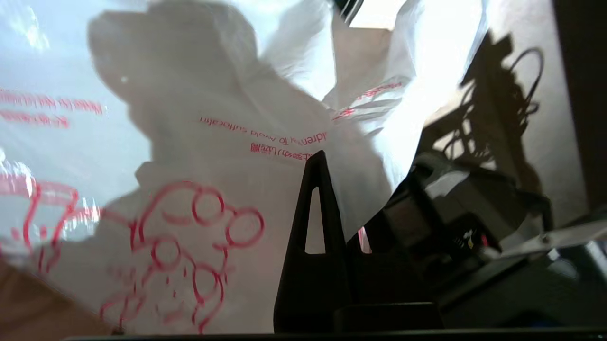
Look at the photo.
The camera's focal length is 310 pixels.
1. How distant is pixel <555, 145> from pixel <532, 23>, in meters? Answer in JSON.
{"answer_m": 0.328}
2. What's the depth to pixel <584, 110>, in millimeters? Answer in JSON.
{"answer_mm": 767}
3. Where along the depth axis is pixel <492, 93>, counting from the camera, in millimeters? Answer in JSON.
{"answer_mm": 692}
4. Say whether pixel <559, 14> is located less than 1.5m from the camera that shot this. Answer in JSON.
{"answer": true}
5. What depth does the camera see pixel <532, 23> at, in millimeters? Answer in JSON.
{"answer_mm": 646}
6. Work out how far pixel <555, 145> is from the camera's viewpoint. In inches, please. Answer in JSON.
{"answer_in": 31.1}
